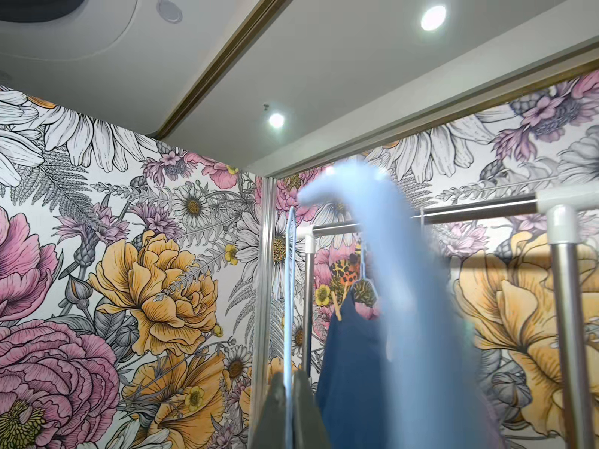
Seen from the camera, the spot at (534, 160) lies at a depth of 47.3 cm.
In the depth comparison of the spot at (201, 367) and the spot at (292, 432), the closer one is the spot at (292, 432).
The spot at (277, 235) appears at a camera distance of 89.2 cm.
